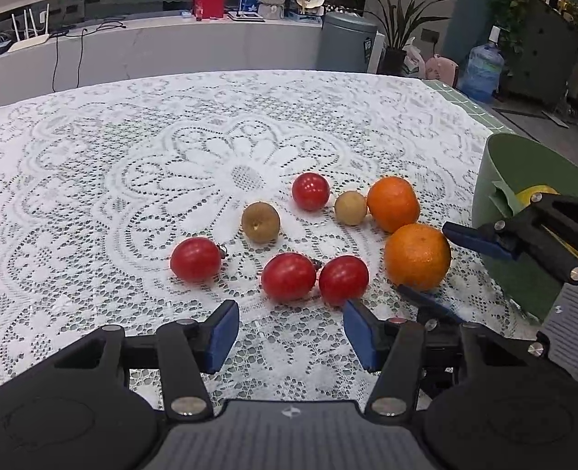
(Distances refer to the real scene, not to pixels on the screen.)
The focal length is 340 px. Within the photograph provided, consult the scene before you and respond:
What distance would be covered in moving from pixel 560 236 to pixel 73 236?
0.309m

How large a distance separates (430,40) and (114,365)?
2.603 m

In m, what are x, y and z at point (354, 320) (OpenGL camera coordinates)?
(0.025, -0.033, -0.126)

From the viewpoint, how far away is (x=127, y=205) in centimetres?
24.6

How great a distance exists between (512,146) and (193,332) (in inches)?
12.64

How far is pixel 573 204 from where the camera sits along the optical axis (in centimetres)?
12.8

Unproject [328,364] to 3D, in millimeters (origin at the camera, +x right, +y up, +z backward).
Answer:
(22, -72, -181)

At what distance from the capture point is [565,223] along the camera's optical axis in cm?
12.7

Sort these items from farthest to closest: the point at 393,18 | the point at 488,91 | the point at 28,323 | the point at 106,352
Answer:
the point at 488,91, the point at 393,18, the point at 28,323, the point at 106,352

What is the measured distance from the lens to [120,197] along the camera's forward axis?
25.1 cm

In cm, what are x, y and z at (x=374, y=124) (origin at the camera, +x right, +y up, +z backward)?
(11.0, 14.2, -41.3)

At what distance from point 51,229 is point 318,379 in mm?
219

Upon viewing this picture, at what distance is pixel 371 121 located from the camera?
418mm

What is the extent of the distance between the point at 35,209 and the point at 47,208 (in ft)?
0.041

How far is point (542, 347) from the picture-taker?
0.107 metres

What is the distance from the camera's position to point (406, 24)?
1.623 metres

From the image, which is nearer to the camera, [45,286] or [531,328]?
[45,286]

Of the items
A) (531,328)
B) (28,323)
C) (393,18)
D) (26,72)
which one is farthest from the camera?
(393,18)

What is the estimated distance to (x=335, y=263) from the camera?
201 mm

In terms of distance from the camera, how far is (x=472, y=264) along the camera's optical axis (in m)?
0.251

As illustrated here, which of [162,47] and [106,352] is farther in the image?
[162,47]

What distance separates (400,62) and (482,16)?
1037 millimetres

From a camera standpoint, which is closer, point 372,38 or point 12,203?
point 12,203
